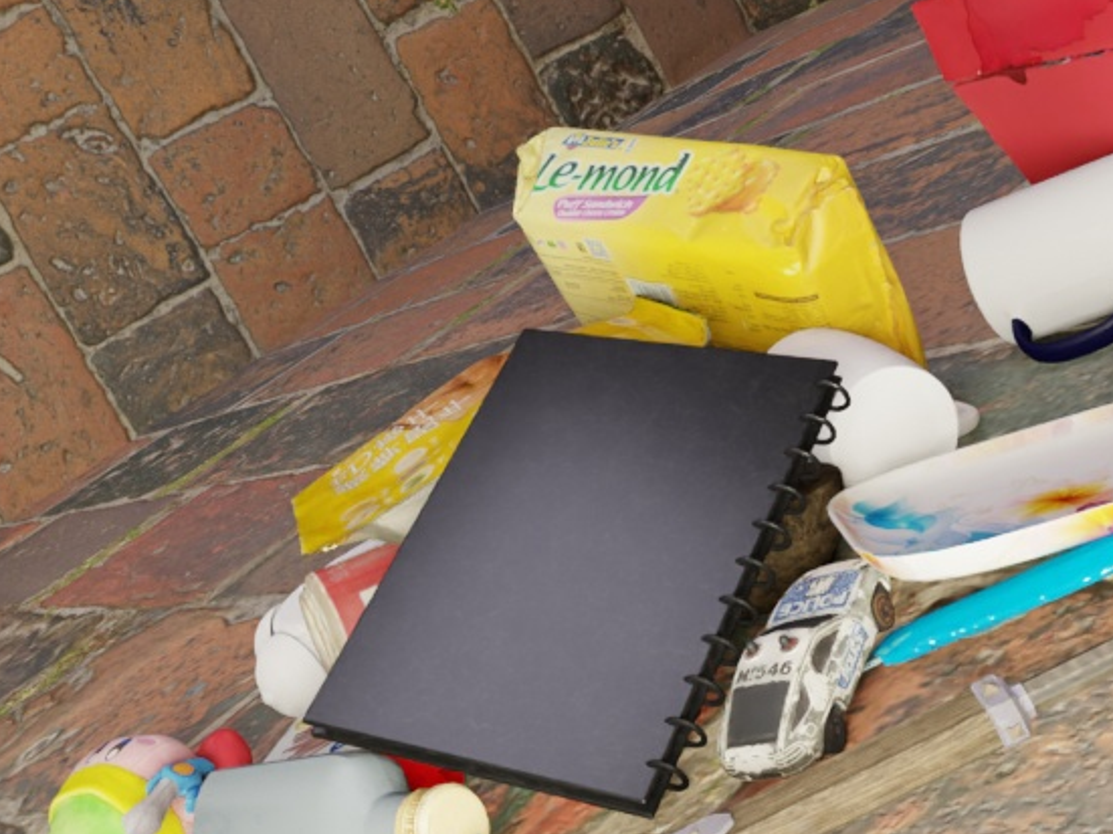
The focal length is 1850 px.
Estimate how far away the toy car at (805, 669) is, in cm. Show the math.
Endpoints: (846, 559), (762, 778)
Real span ≈ 9.1 cm
Span in pixels = √((846 - 762)² + (778 - 559)²) = 235 px
Depth = focal length · real span / span in pixels = 1850 · 9.1 / 235 = 71.6 cm
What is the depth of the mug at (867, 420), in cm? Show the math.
Endpoints: (807, 328), (874, 477)
Real span ≈ 8.2 cm
Span in pixels = √((874 - 807)² + (477 - 328)²) = 163 px
Depth = focal length · real span / span in pixels = 1850 · 8.2 / 163 = 93.1 cm
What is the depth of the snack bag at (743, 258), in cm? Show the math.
Endpoints: (518, 226), (890, 258)
Real span ≈ 20.9 cm
Span in pixels = √((890 - 518)² + (258 - 226)²) = 373 px
Depth = focal length · real span / span in pixels = 1850 · 20.9 / 373 = 103.7 cm
